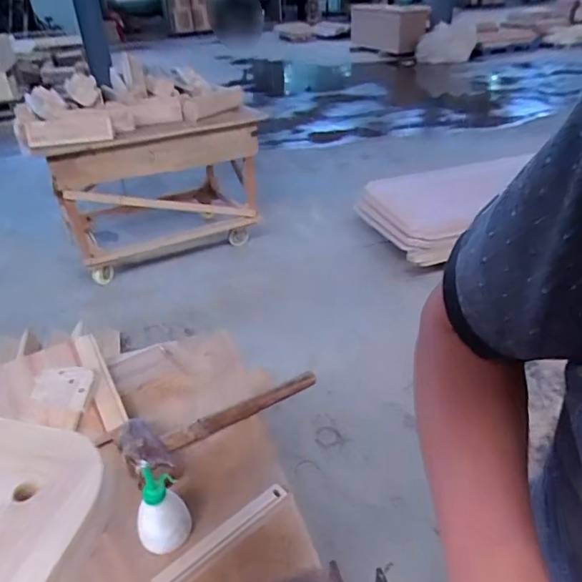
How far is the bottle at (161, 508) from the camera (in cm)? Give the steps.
Edges: (167, 473), (162, 554)
Actual span parallel to the image plane ≈ 10.2 cm
Apparent span = √((167 - 162)² + (554 - 473)²) = 81 px
Focal length ≈ 490 px
Distance from the camera = focal length · actual span / apparent span = 490 · 10.2 / 81 = 61.7 cm
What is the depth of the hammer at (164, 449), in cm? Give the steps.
Edges: (117, 439), (315, 382)
Actual span parallel to the image plane ≈ 33.2 cm
Apparent span = √((315 - 117)² + (439 - 382)²) = 206 px
Distance from the camera = focal length · actual span / apparent span = 490 · 33.2 / 206 = 79.0 cm
